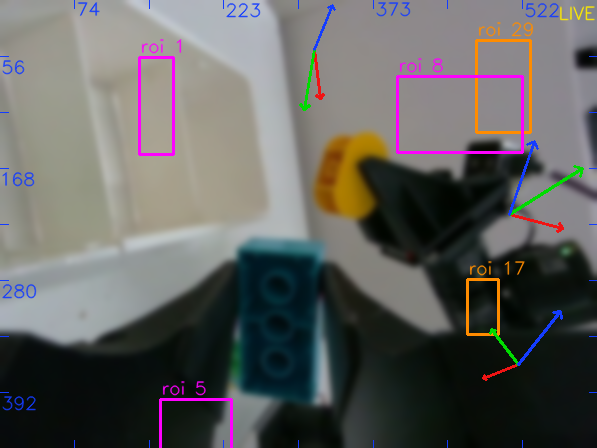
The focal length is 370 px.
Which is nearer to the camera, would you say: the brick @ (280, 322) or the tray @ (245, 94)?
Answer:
brick
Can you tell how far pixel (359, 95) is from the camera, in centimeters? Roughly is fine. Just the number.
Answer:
79
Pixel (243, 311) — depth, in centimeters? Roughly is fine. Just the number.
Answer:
14
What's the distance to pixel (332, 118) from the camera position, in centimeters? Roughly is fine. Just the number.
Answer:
81
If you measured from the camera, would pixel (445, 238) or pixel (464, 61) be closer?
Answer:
pixel (445, 238)
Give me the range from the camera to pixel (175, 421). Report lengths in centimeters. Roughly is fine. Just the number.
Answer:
7
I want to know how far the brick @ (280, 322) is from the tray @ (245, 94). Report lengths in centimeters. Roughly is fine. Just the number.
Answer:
27
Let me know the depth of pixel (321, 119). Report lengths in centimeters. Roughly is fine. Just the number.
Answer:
81
